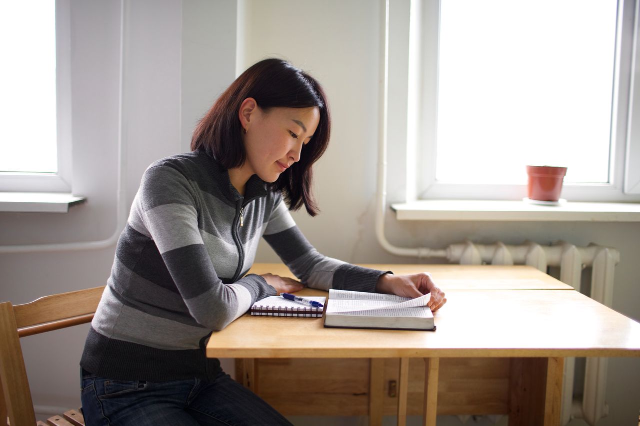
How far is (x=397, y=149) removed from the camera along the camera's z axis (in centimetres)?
186

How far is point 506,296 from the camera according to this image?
1373 millimetres

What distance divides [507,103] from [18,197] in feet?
6.24

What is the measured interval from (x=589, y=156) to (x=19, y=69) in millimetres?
2297

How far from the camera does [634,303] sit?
193cm

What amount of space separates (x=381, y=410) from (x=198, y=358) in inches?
33.3

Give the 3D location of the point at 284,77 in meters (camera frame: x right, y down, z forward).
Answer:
(-0.08, -0.32, 1.18)

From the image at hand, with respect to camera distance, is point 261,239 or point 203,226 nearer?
point 203,226

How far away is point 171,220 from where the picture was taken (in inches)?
40.6

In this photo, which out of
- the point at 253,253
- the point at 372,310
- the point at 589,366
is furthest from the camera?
the point at 589,366

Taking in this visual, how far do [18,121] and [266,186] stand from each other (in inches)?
48.9

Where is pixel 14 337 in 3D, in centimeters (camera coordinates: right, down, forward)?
(-71, 29, 117)

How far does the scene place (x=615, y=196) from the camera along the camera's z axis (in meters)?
2.04

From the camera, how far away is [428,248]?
73.5 inches

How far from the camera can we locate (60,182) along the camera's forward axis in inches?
77.2

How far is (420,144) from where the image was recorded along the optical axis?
6.66ft

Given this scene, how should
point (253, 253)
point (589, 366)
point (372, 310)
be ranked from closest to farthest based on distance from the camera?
point (372, 310), point (253, 253), point (589, 366)

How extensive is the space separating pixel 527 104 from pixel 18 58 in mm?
2012

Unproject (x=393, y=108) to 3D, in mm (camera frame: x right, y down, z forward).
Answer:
(267, -383, 1838)

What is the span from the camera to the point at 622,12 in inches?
77.9

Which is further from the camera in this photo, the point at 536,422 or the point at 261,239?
the point at 261,239

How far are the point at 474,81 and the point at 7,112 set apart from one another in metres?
1.85

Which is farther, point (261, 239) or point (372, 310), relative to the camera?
point (261, 239)
